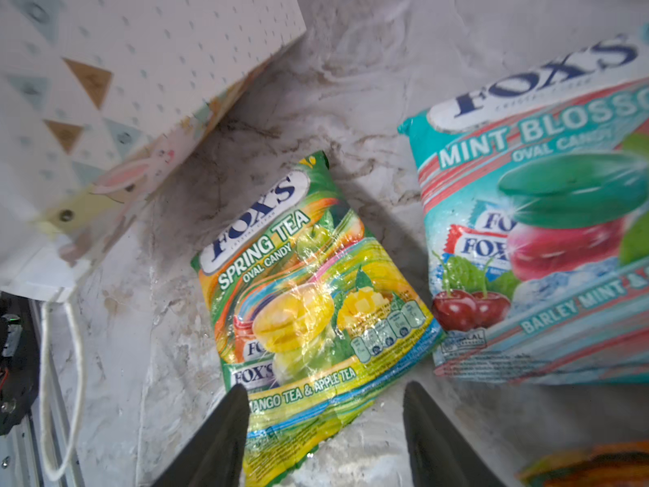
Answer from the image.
* **depth reading for point x=529, y=241 (millimeters):** 119
* **point x=212, y=275 distance from lens (millimeters):** 185
* **direct distance point x=35, y=430–point x=551, y=311 (millimeters):** 463
* **nearer to lens (point x=551, y=311 / point x=35, y=430):** point x=551, y=311
